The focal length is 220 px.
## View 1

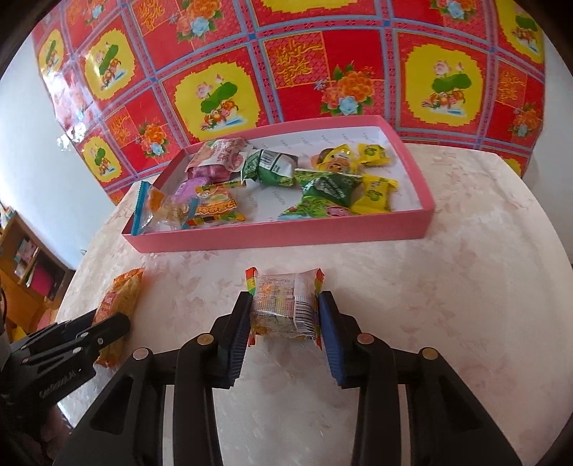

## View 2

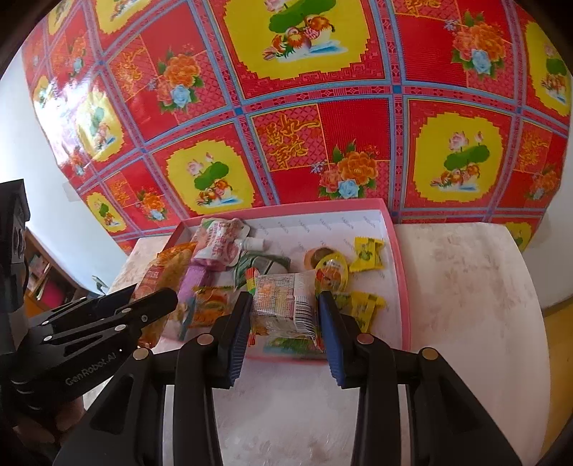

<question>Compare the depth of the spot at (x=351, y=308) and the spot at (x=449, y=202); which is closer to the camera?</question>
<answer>spot at (x=351, y=308)</answer>
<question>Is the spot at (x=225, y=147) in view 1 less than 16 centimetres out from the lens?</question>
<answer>nope</answer>
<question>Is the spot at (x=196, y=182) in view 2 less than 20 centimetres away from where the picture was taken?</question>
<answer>nope</answer>
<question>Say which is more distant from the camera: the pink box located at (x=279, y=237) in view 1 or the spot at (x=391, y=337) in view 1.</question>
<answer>pink box located at (x=279, y=237) in view 1</answer>
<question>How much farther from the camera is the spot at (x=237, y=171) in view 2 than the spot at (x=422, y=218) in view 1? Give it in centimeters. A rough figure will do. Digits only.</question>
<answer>11</answer>
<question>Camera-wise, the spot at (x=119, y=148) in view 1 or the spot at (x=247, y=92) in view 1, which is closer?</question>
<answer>spot at (x=247, y=92) in view 1</answer>
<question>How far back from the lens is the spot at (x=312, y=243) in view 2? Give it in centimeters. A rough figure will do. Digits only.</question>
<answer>25</answer>
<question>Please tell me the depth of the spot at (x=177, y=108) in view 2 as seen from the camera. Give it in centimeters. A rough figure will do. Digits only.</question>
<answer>18</answer>
